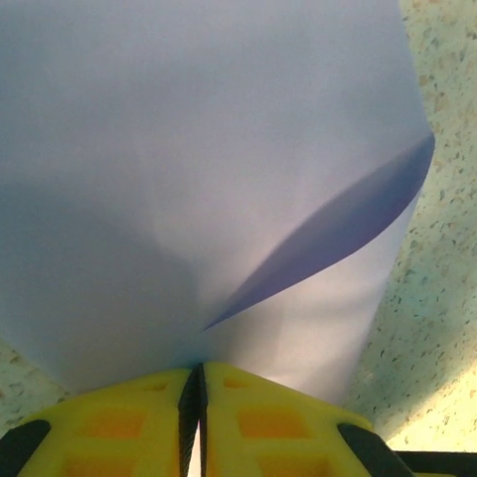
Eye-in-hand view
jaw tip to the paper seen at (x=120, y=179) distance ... 5.3 centimeters
